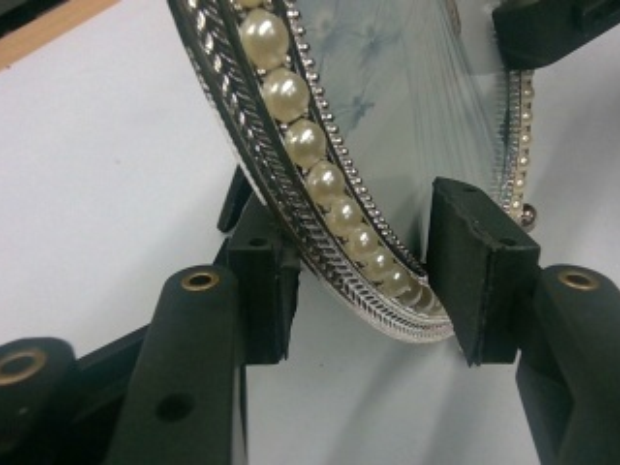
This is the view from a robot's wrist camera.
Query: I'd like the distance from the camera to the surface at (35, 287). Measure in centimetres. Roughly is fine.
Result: Roughly 19 cm from the viewpoint.
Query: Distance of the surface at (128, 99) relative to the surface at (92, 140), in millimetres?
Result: Close to 37 mm.
